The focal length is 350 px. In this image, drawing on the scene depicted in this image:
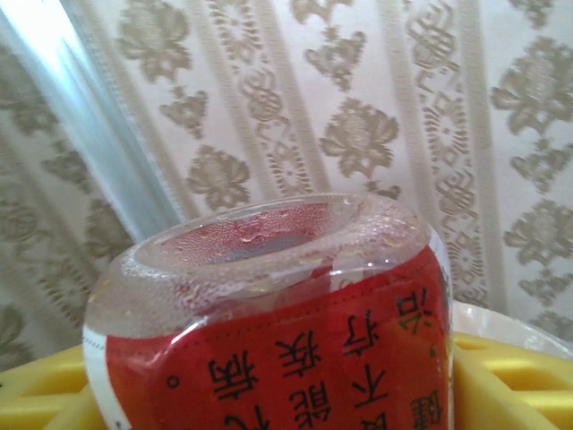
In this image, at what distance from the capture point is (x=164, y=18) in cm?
28.4

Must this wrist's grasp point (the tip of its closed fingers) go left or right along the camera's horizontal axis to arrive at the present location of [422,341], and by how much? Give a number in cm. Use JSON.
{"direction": "right", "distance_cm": 2.0}

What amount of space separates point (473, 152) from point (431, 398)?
28.4 centimetres

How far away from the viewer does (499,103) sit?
275 millimetres

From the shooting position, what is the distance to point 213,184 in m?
0.351

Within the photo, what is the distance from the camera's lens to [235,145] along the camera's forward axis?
32.8 cm

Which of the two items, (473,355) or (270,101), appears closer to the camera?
(473,355)

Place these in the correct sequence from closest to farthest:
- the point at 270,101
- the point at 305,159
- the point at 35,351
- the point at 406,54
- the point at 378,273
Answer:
the point at 378,273 < the point at 35,351 < the point at 406,54 < the point at 270,101 < the point at 305,159

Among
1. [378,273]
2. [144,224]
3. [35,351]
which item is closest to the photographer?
[378,273]

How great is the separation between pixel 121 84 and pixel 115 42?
35 millimetres

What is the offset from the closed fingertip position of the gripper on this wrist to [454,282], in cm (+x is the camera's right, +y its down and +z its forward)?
(17.1, 3.6, 27.0)

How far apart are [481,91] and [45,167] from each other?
35.0 centimetres

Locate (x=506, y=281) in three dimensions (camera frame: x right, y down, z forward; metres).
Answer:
(0.220, 0.067, 0.352)

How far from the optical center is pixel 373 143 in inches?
12.08

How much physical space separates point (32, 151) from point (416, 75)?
1.004 feet

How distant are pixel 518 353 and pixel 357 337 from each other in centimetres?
4.3

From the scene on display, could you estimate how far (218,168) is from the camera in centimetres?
34.2

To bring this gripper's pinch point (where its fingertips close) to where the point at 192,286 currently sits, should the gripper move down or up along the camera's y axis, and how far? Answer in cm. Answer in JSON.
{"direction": "up", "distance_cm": 2.2}

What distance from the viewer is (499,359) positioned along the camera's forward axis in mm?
70

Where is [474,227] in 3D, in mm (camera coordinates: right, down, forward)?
(176, 12, 329)

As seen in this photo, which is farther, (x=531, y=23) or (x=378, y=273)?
(x=531, y=23)

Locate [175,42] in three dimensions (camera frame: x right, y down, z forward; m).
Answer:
(-0.096, -0.146, 0.292)

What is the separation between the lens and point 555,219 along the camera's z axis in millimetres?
313

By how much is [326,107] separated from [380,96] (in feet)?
0.150

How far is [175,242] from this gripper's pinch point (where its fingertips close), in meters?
0.047

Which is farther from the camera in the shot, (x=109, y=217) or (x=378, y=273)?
(x=109, y=217)

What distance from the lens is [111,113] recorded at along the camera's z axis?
31.6 cm
